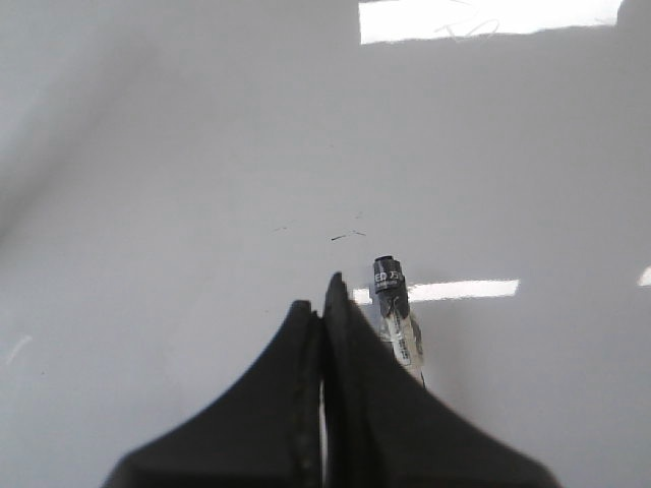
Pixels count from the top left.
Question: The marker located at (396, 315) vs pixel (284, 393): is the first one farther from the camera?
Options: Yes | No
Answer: Yes

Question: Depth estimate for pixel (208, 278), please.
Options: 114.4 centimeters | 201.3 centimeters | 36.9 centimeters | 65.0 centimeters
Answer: 36.9 centimeters

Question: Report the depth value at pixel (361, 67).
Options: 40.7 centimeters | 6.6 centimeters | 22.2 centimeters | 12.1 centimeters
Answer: 40.7 centimeters

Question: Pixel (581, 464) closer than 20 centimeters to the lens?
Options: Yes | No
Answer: No

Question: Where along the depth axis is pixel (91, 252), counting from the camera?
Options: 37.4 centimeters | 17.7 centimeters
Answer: 37.4 centimeters

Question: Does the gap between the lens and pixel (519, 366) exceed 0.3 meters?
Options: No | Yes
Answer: Yes

